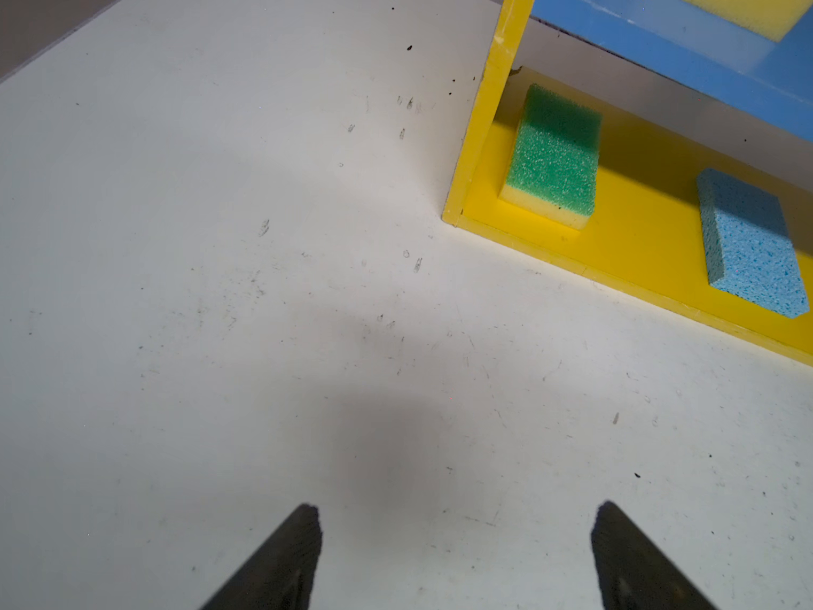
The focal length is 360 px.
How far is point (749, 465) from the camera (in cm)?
23.8
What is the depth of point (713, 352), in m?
0.271
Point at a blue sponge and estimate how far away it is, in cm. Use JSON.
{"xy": [750, 250], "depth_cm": 29.0}
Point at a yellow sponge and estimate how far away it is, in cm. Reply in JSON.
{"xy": [767, 25], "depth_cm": 16.1}
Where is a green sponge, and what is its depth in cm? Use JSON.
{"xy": [554, 165], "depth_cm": 26.8}
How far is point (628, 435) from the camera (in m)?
0.226
